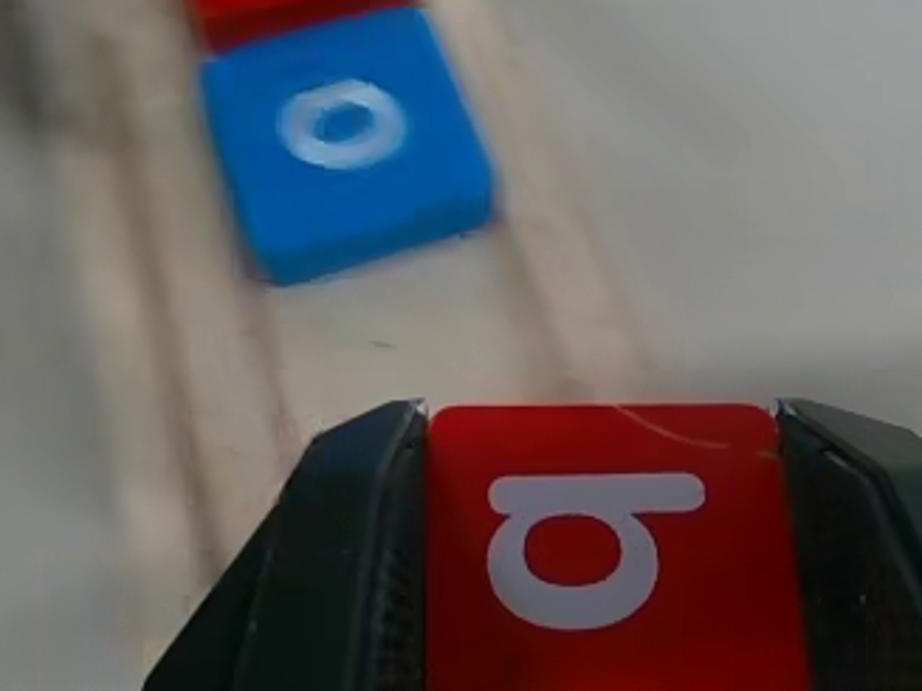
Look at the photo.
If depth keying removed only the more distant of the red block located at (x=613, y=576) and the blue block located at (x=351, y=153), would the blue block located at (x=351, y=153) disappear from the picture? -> yes
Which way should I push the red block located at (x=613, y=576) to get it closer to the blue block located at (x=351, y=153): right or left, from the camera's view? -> left
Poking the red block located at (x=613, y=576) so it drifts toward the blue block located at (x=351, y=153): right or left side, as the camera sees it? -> right
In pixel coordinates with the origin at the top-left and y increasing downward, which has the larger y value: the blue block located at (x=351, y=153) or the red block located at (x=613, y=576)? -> the red block
